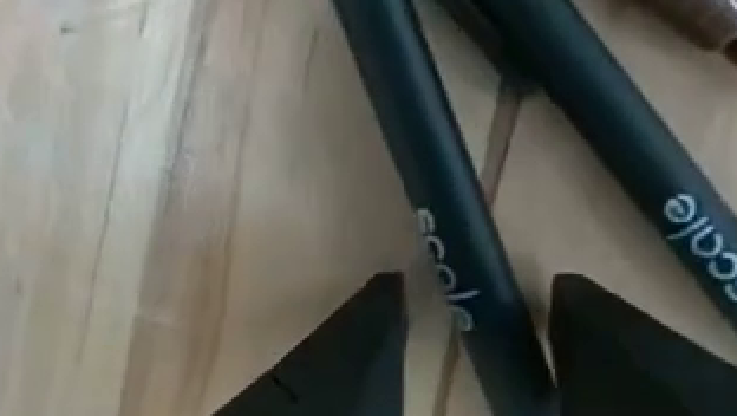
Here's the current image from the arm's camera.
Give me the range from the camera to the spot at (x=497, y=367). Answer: 95 mm
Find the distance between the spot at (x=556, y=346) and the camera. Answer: 100 mm
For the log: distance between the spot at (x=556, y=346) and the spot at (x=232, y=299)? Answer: 42 mm
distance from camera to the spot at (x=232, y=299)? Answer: 99 mm
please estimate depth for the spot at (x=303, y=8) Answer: 93 mm
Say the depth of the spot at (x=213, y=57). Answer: 93 mm
